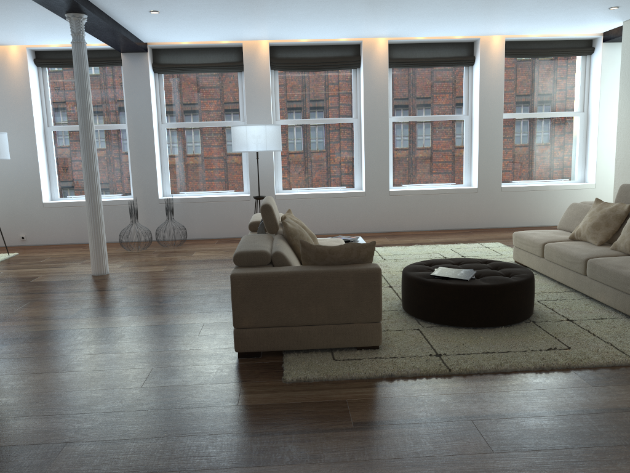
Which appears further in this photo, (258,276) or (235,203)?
(235,203)

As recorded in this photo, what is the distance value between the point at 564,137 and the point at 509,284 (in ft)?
20.2

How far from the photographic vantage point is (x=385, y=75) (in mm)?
8508

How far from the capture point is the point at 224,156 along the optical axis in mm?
8894

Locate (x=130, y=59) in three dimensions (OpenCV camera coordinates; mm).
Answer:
(-2802, -2681, 8269)

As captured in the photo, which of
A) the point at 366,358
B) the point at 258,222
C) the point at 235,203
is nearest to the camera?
the point at 366,358

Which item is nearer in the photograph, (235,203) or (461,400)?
(461,400)

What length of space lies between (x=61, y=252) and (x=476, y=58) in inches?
276

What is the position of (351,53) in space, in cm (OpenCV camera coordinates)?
(58, -291, 870)

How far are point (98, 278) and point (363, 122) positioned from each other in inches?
184

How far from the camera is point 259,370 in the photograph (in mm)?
3458

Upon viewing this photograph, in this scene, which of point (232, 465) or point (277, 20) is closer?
point (232, 465)

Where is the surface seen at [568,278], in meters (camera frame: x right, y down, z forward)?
(2.34, 0.38, 5.04)

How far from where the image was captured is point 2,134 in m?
7.44

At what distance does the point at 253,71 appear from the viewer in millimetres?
8387

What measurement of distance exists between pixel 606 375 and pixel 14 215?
331 inches

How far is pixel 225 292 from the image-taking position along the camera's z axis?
5.41 m

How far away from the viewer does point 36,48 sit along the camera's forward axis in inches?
324

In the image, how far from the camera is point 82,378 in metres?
3.42

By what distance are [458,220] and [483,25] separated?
2992 mm

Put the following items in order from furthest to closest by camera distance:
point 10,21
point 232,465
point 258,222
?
point 10,21
point 258,222
point 232,465

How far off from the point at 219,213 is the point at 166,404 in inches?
231

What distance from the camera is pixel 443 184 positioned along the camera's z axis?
9.11 metres
